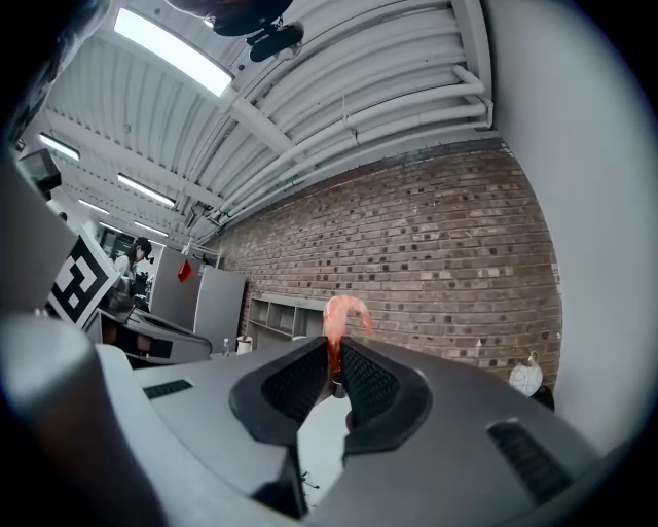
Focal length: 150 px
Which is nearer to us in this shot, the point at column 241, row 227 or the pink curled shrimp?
The pink curled shrimp.
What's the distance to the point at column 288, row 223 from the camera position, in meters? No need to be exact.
About 1.6 m.
